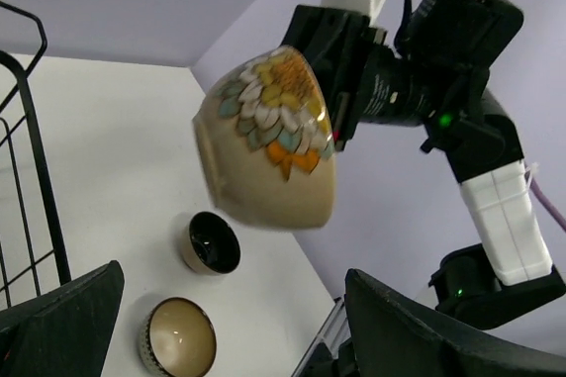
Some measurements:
I want to know how far the brown bowl near (177, 337) is from the camera. A rough figure will do.
Roughly 557 mm from the viewpoint.
Tell me the width of the cream-beige bowl near (263, 135) in the real world. A rough figure will do.
That'd be about 74 mm.
